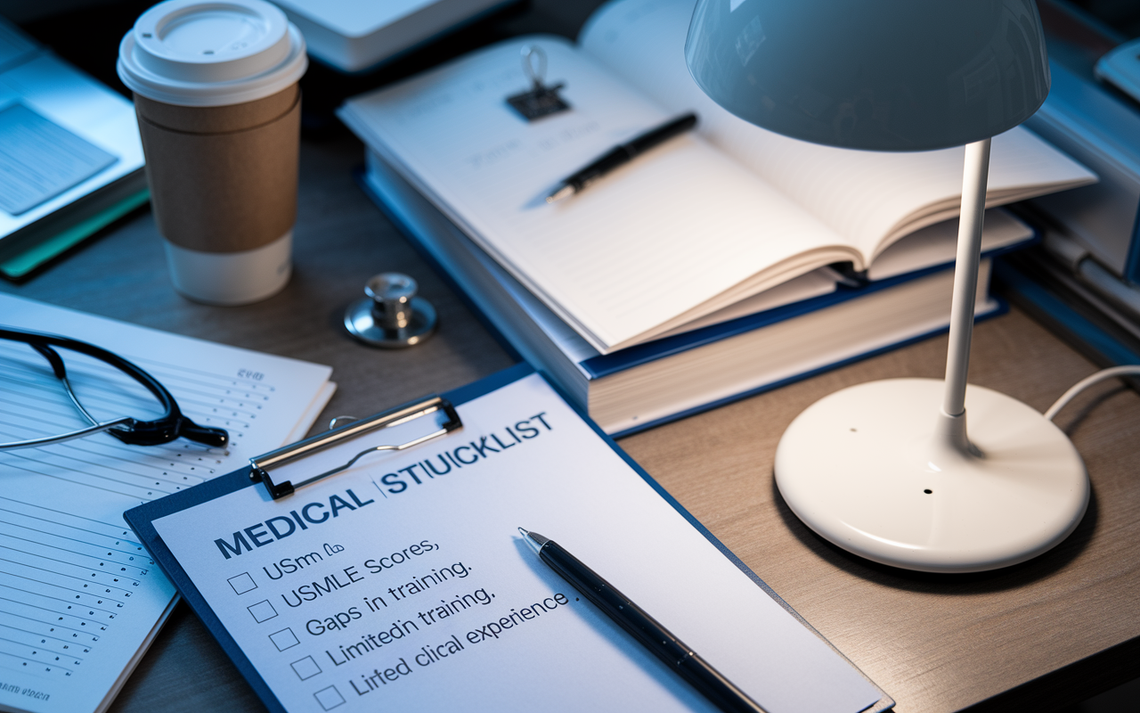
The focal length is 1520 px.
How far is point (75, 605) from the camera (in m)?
0.660
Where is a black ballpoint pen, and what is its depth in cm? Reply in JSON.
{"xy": [642, 627], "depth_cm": 63.9}
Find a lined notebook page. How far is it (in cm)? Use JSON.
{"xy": [606, 228], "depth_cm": 80.9}
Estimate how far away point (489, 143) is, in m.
0.877
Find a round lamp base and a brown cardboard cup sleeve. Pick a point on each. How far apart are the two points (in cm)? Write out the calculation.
Round lamp base: pixel (928, 479), depth ~ 70.2 cm
Brown cardboard cup sleeve: pixel (223, 170), depth ~ 77.2 cm
Offset in the image plane ~ 37.3 cm
Depth offset = 77.2 - 70.2 = 7.0 cm
Total distance = sqrt(offset in the image plane**2 + depth offset**2) = sqrt(37.3**2 + 7.0**2) = 38.0 cm
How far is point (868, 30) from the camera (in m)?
0.578
